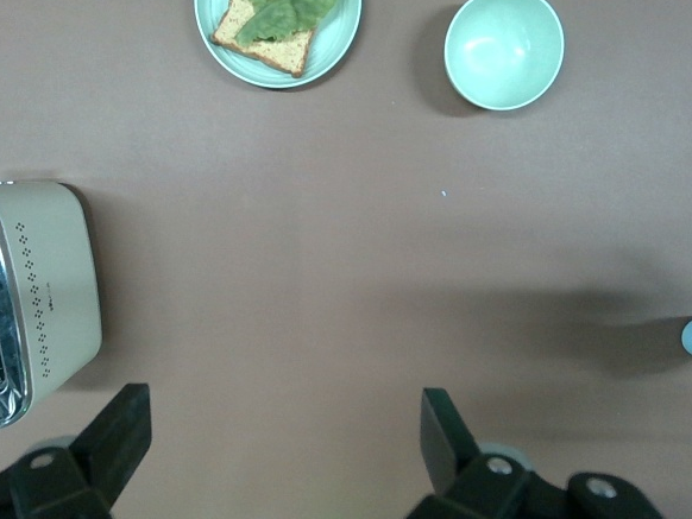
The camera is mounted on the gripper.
Does the toaster at <44, 293> lie left or right of the jaws? -> left
Would the hand remain short of the toaster at <44, 293> following a 71 centimeters forward move along its axis? Yes or no? -> no
